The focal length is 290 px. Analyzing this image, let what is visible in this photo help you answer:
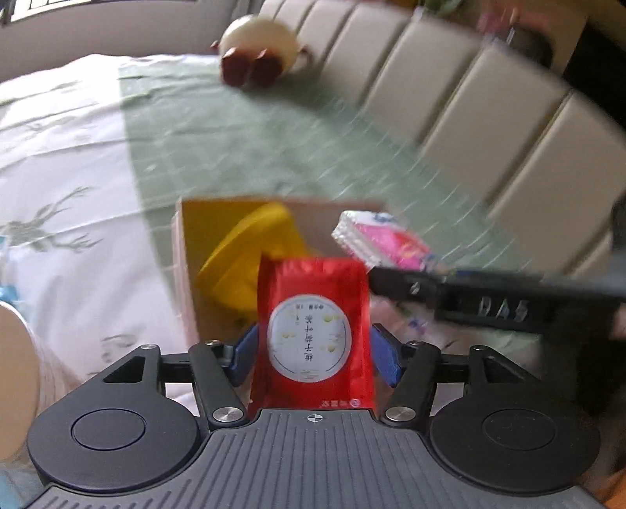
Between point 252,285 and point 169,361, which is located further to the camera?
point 252,285

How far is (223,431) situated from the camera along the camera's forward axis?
0.180ft

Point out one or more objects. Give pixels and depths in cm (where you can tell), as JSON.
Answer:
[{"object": "jar", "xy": [15, 371]}, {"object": "open pink box", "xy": [183, 274], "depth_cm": 15.6}, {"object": "red packet", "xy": [313, 329], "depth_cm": 12.9}]

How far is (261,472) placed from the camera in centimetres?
4.4

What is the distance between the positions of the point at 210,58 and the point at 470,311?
111.9 centimetres

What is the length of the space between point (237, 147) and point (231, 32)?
485 millimetres

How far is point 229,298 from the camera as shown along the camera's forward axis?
179mm

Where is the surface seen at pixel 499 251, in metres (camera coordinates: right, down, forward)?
(0.319, -0.013, 0.436)

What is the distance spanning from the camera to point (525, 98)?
0.346 m

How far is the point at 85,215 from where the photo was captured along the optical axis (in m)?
0.222

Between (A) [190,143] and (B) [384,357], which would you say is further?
(A) [190,143]

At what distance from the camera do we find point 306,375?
0.122 metres

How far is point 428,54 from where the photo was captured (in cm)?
45.7

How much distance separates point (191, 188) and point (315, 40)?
0.663 meters

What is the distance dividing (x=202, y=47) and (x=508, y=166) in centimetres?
185.1

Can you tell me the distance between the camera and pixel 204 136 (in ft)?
1.285

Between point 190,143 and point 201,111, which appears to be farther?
point 201,111

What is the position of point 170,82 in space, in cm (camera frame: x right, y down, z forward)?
(-34.1, -41.6, 54.0)
